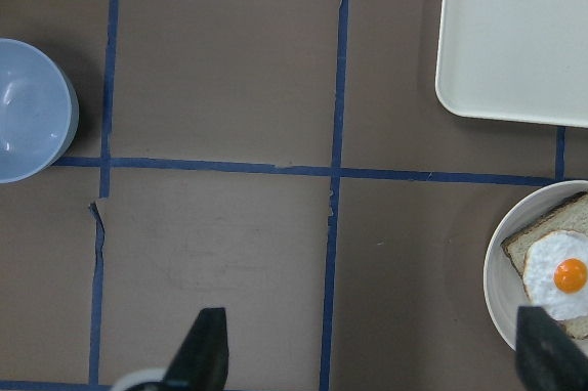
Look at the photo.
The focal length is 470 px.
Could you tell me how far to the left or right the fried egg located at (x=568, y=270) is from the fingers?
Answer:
223 mm to the right.
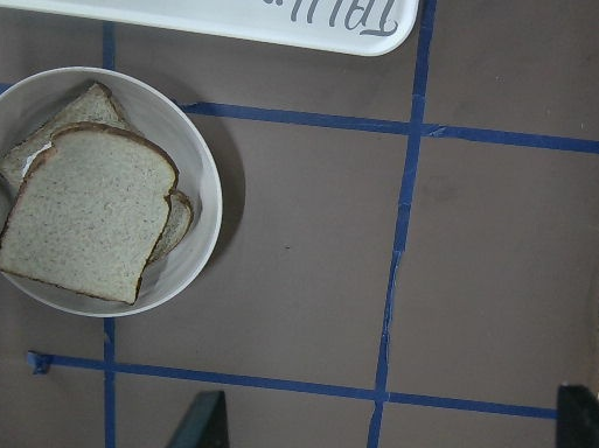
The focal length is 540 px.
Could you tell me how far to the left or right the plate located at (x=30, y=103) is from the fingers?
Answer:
251 mm to the left.
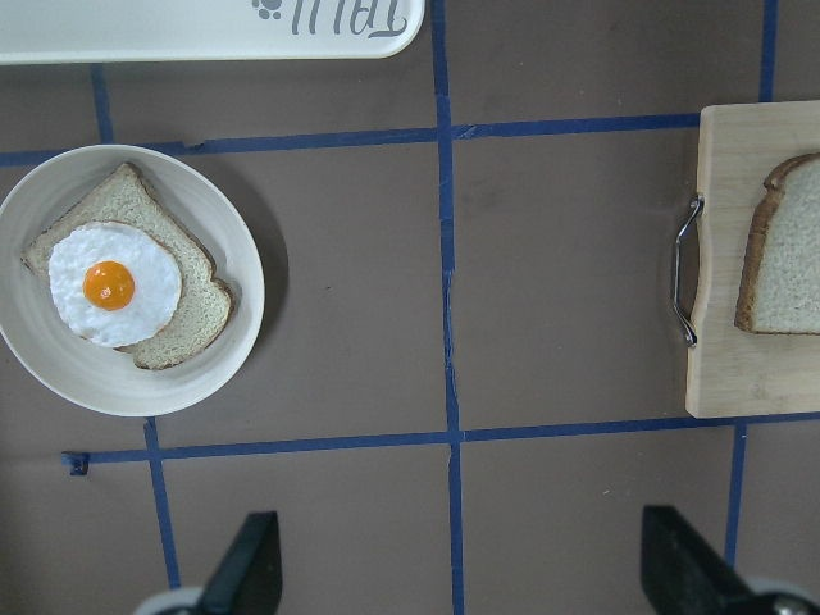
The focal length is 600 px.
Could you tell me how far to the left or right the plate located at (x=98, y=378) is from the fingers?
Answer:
253 mm to the left.
